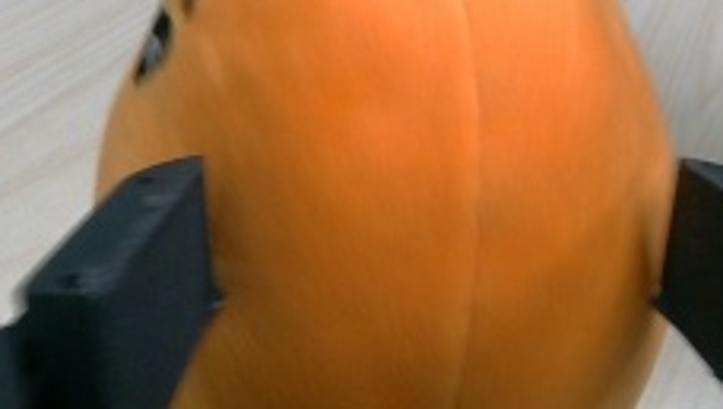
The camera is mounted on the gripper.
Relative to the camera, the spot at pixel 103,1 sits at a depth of 0.309 m.
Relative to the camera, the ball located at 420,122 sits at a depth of 0.079 m.
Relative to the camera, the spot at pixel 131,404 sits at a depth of 0.068 m.
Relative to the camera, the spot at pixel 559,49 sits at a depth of 0.098 m.
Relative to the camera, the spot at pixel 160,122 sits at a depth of 0.098 m.
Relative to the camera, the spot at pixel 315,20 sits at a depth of 0.084 m.
